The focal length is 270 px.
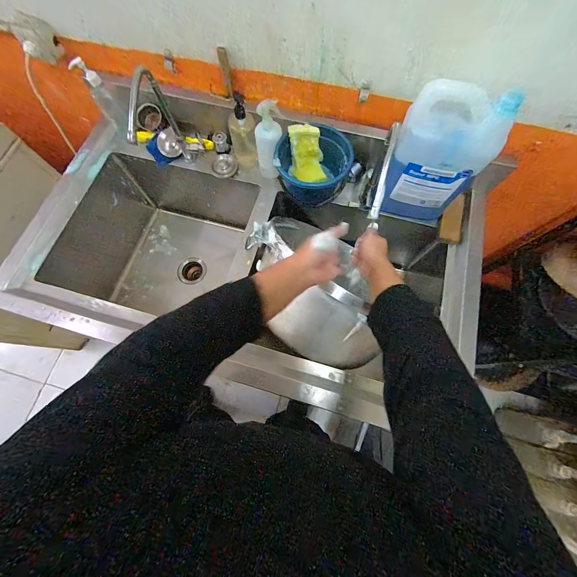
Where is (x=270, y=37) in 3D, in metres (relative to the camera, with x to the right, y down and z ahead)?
(-0.043, -0.587, 0.625)

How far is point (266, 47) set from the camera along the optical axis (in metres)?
0.637

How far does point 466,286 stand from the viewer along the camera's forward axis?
0.671 meters

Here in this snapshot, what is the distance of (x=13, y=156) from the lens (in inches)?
36.13

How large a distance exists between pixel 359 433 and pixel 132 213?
1.027 m

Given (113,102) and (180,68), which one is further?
(113,102)

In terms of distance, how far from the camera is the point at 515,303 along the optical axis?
99.3 cm

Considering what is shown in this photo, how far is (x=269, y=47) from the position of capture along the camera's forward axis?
2.085ft

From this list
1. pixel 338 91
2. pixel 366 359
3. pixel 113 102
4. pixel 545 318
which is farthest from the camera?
pixel 545 318

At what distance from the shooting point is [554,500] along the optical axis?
1.022 m

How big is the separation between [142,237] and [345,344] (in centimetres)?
90.5

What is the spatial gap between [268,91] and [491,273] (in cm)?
101.1

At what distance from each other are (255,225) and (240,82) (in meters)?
0.363

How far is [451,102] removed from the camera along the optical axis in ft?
1.646

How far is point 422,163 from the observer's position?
1.907 feet

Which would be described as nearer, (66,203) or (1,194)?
(66,203)

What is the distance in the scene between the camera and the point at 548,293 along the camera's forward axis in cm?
88.9

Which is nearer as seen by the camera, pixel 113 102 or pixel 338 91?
pixel 338 91

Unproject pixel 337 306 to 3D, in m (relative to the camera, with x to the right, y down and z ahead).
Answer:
(0.103, 0.039, 0.562)

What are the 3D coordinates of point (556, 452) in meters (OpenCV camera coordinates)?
(1.040, 0.638, 1.035)

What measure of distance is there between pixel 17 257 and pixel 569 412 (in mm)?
1893

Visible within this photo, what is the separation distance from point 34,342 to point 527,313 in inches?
80.64

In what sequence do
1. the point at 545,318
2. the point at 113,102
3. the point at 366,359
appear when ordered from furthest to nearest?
the point at 545,318 > the point at 113,102 > the point at 366,359
